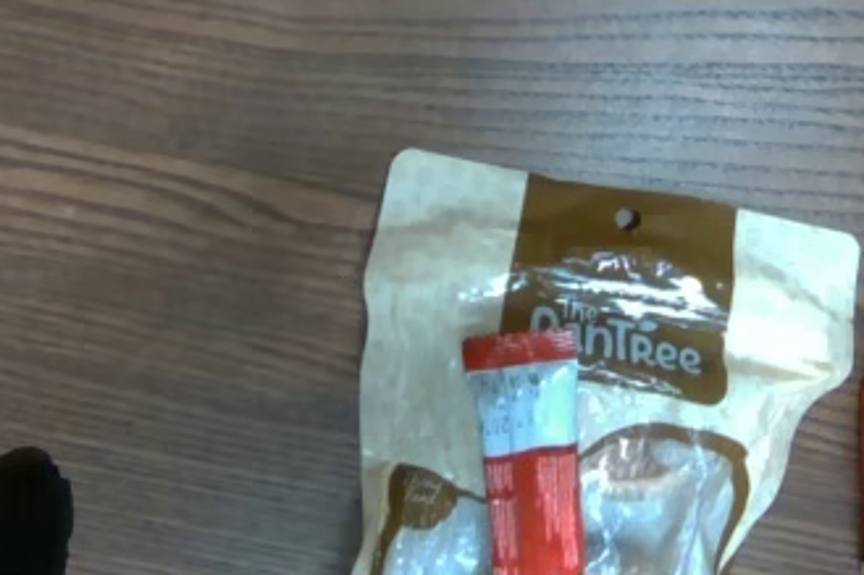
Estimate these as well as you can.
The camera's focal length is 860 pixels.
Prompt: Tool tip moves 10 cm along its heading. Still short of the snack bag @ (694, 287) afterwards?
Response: Yes.

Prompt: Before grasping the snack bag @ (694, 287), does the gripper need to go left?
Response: No.

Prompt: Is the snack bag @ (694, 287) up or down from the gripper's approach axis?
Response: Down.

